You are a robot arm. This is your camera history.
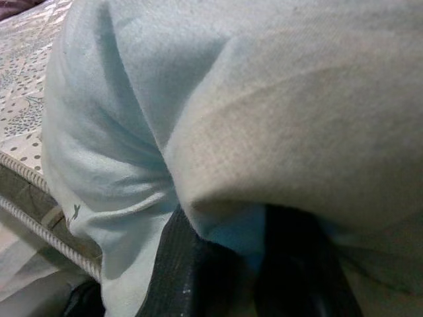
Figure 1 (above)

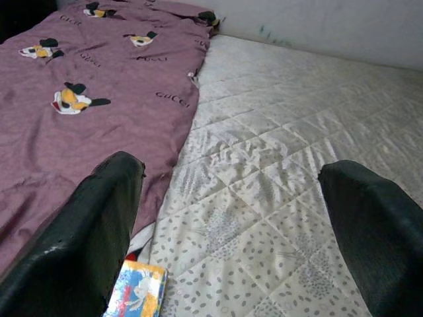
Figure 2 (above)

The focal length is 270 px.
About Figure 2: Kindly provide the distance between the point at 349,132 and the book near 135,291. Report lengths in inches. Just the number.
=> 27.6
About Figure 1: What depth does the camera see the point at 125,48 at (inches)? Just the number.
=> 2.5
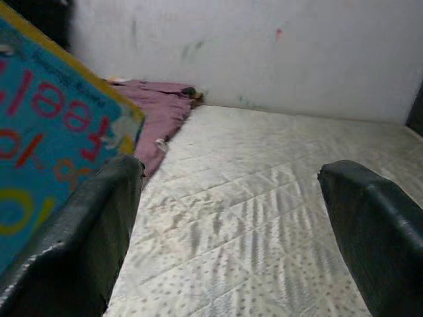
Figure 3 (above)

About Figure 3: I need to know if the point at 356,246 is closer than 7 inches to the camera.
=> yes
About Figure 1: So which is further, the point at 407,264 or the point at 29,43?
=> point at 29,43
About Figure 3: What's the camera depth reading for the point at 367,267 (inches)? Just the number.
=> 2.9
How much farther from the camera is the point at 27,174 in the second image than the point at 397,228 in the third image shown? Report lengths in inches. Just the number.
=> 15.6
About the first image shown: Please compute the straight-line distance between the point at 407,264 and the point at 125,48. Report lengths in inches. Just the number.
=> 3.9
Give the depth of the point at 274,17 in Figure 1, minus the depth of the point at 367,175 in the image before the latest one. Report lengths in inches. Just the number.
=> -0.9
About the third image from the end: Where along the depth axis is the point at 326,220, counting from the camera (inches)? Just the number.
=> 2.6
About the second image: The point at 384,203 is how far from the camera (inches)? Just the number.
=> 2.6
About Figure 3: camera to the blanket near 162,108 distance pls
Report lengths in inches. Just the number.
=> 48.4
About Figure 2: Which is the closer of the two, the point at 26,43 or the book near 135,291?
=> book near 135,291
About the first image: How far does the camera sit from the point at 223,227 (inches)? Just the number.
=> 2.4
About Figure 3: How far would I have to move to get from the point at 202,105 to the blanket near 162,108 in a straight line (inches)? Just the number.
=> 11.1
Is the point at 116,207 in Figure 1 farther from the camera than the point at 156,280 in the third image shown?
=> no
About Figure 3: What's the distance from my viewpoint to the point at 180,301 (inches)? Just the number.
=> 18.5
